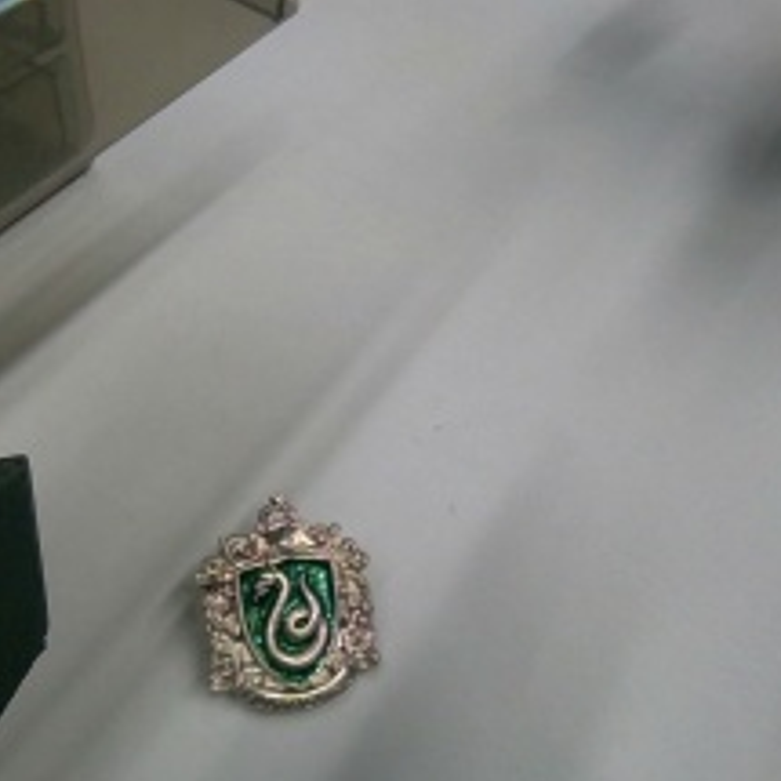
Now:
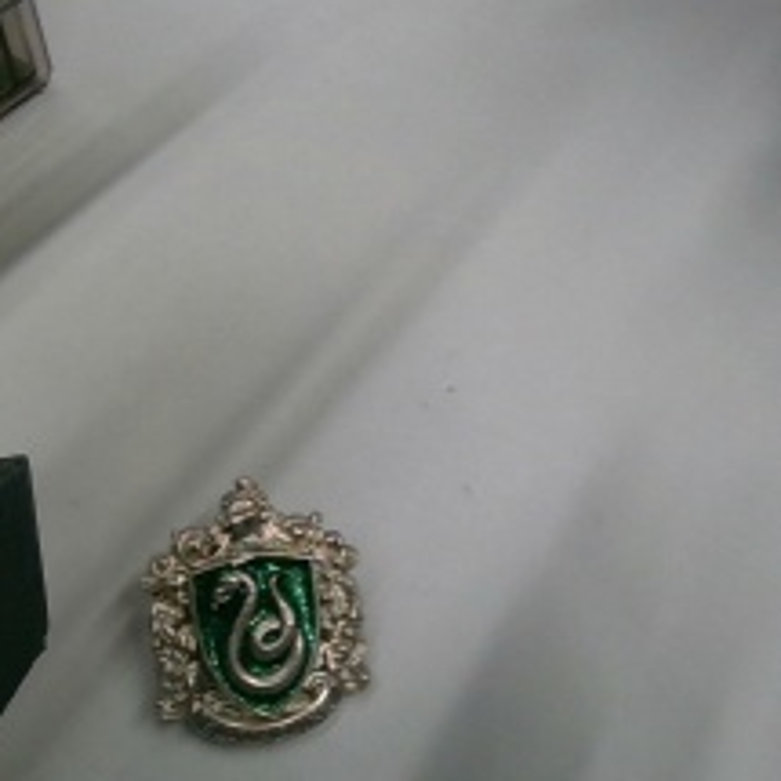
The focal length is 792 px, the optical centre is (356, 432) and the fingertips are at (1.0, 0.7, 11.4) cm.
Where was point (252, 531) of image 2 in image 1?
[284, 537]
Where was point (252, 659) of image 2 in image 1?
[286, 641]
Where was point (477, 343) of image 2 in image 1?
[458, 389]
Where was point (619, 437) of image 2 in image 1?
[574, 466]
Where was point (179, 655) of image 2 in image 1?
[227, 638]
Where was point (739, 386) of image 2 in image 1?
[669, 425]
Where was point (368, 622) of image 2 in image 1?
[377, 613]
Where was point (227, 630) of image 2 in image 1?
[265, 617]
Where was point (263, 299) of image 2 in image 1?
[280, 351]
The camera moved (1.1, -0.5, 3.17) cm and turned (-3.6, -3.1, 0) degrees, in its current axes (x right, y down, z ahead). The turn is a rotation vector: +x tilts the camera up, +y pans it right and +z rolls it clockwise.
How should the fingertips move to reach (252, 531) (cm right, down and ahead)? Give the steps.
Match in image 1: (284, 537)
Lens distortion: small
With the camera's turn undone = (284, 537) rotated by (3.6, 3.1, 0) degrees = (327, 486)
Shift in x = 327 - 252 = 75 px
Pixels from centre = 327 - 356 = -29 px
Depth = (focal length × move right - pixels from centre × move ahead) / shift = (792 × 1.1 - (-29) × 3.17) / 75 = (871.2 - (-91.93)) / 75 = 963.13 / 75 = 12.8 cm
Right of the camera = (x - centre x) × depth / focal length = (252 - 356) × 12.8 / 792 = -1.7 cm
Down from the camera = (y - centre y) × depth / focal length = (531 - 432) × 12.8 / 792 = 1.6 cm
From the fingertips = (right, down, depth) - fingertips = (-1.7, 1.6, 12.8) - (1.0, 0.7, 11.4) = (-2.7, 0.9, 1.4) cm
Is that point where the fingertips would close? maybe
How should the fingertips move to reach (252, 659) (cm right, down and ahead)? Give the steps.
Match in image 1: (286, 641)
Lens distortion: small
With the camera's turn undone = (286, 641) rotated by (3.6, 3.1, 0) degrees = (330, 588)
Shift in x = 330 - 252 = 78 px
Pixels from centre = 330 - 356 = -26 px
Depth = (focal length × move right - pixels from centre × move ahead) / shift = (792 × 1.1 - (-26) × 3.17) / 78 = (871.2 - (-82.42)) / 78 = 953.62 / 78 = 12.2 cm
Right of the camera = (x - centre x) × depth / focal length = (252 - 356) × 12.2 / 792 = -1.6 cm
Down from the camera = (y - centre y) × depth / focal length = (659 - 432) × 12.2 / 792 = 3.5 cm
From the fingertips = (right, down, depth) - fingertips = (-1.6, 3.5, 12.2) - (1.0, 0.7, 11.4) = (-2.6, 2.8, 0.8) cm
Is that point where the fingertips would close? no
